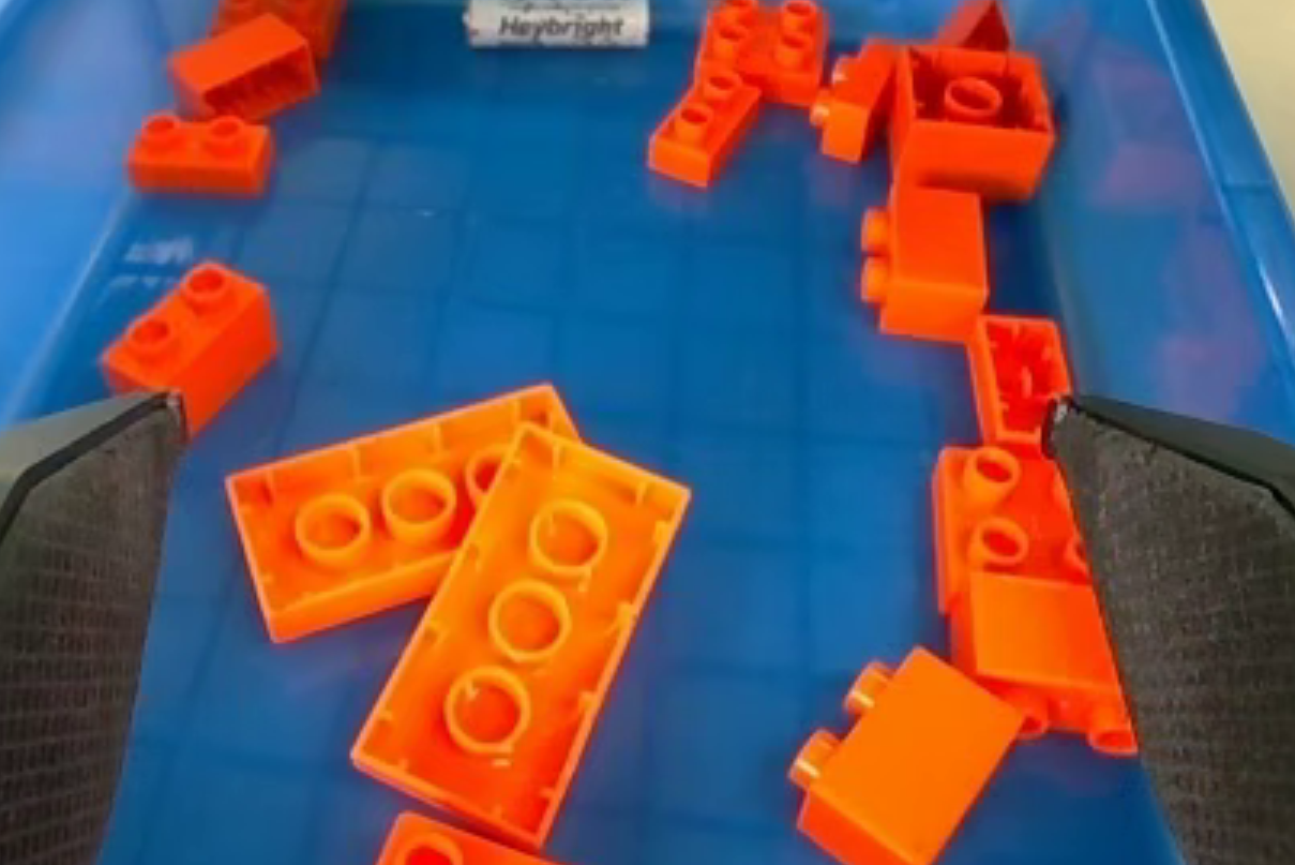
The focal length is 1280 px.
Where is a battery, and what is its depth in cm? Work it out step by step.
Location: (554, 27)
Endpoints: (464, 20), (647, 20)
Size in the image = 647 - 464 = 183 px
True size ≈ 4.6 cm
Depth = focal length × true size / size in the image = 1280 × 4.6 / 183 = 32.2 cm
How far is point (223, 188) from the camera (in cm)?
28.4
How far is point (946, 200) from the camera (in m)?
0.263
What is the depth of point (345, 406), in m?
0.244
